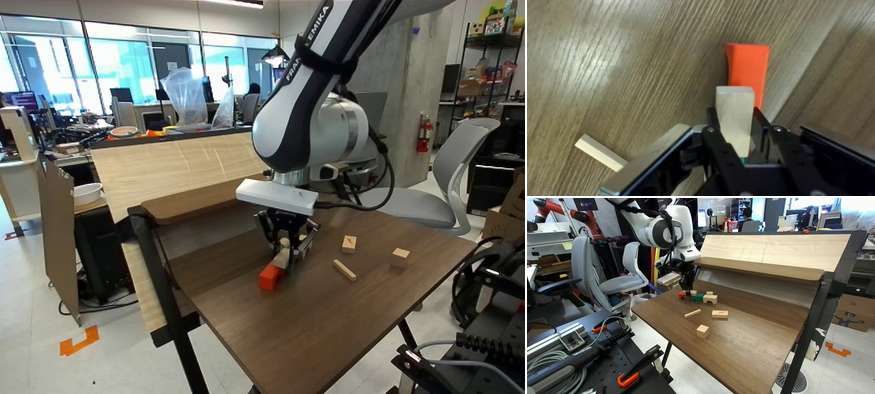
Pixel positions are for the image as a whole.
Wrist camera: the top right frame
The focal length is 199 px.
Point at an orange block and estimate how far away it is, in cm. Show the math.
Location: (748, 65)
Opposite edges: (728, 73), (765, 77)
Span in the image = sqrt((765 - 728)**2 + (77 - 73)**2) = 37 px
Actual span ~ 3.1 cm
Distance = focal length * actual span / span in the image = 199 * 3.1 / 37 = 16.7 cm
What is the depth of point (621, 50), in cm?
18.1
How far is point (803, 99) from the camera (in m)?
0.21
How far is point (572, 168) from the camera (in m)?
0.21
